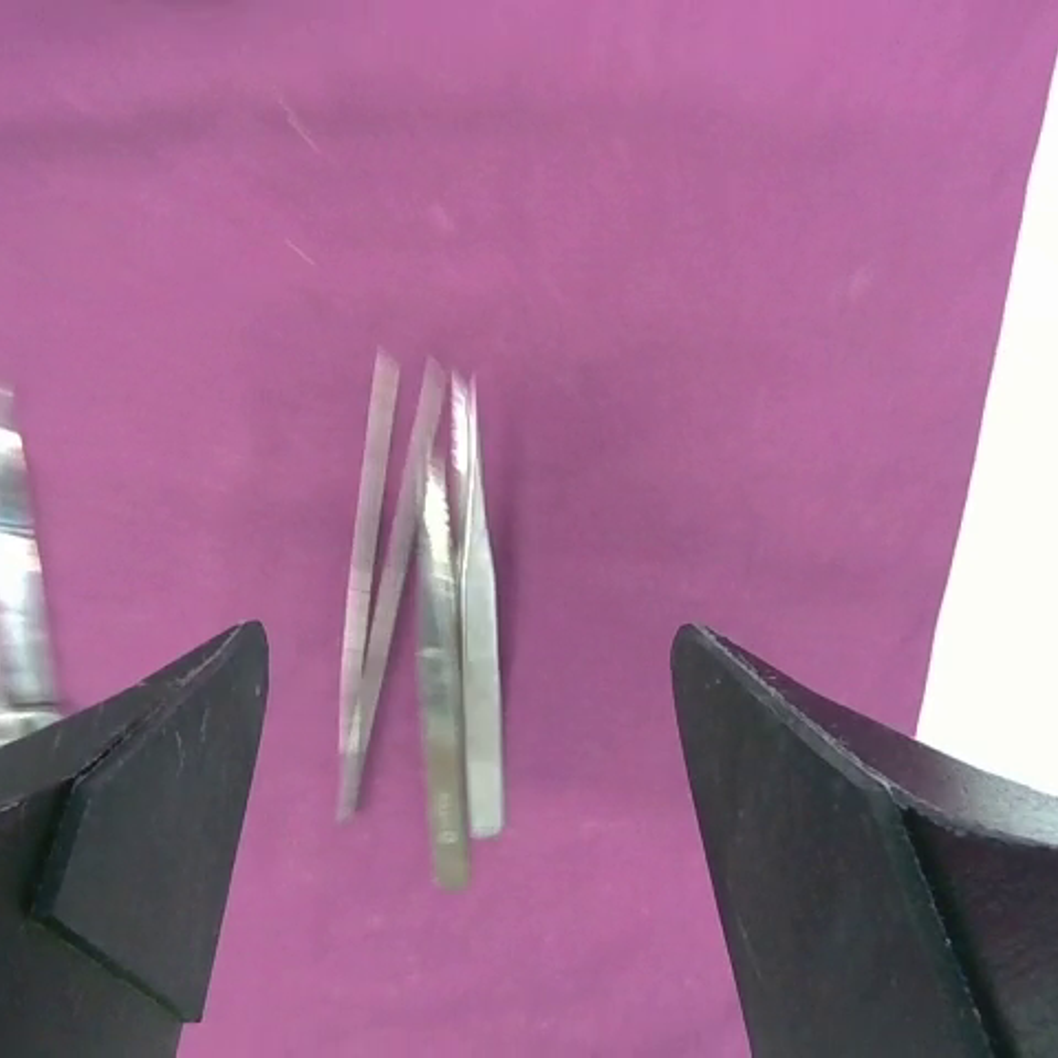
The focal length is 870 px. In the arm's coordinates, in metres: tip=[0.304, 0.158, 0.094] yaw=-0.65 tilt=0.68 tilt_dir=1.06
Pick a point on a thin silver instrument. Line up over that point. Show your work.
Thin silver instrument: at (474, 549)
Where the gripper would land: (505, 549)
Gap right in the picture ≈ -0.009 m
Gap up in the picture ≈ 0.000 m
Picture right, in the arm's axes = (cos(yaw), sin(yaw)) = (cos(-0.65), sin(-0.65)) = (0.796, -0.605)
Picture up, in the arm's axes = (-sin(yaw), cos(yaw)) = (0.605, 0.796)
Move = gap right · picture right + gap up · picture up = -0.009 · (0.796, -0.605) + 0.000 · (0.605, 0.796) = (-0.007, 0.005) m
Goal = tip + move = (0.304, 0.158) + (-0.007, 0.005) = (0.297, 0.163) m
Distance to move = √((-0.007)² + 0.005²) = 0.009 m
Already lined up (within 0.02 m)? 0.009 < 0.02, so yes
